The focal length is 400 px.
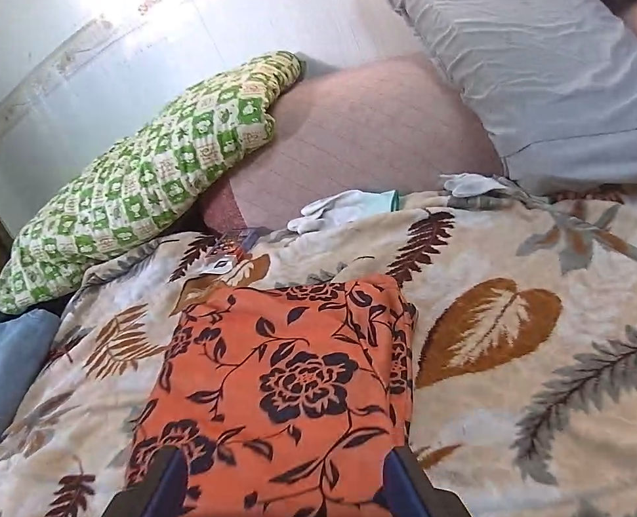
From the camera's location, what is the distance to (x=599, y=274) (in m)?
0.358

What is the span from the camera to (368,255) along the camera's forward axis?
505 millimetres

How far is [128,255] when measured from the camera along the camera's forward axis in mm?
681

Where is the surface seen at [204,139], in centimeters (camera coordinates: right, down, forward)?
(-17.1, -19.2, 59.4)

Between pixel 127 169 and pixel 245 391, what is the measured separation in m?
0.498

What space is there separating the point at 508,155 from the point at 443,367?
12.05 inches

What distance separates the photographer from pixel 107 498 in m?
0.296

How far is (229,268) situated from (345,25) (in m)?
0.600

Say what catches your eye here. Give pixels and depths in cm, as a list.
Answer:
- leaf-patterned blanket [536, 290]: 37.8 cm

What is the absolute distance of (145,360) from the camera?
477 mm

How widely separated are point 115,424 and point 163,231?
1.304 ft

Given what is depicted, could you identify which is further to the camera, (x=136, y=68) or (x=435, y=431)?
(x=136, y=68)

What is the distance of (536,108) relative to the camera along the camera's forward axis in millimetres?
430

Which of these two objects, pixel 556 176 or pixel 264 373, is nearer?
pixel 264 373

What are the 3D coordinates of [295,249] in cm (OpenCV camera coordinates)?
(-3.3, -1.3, 58.1)

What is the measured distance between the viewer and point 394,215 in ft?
1.825

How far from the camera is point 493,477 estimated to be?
231mm

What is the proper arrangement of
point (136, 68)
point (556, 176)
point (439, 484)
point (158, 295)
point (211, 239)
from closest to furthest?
point (439, 484) < point (556, 176) < point (158, 295) < point (211, 239) < point (136, 68)
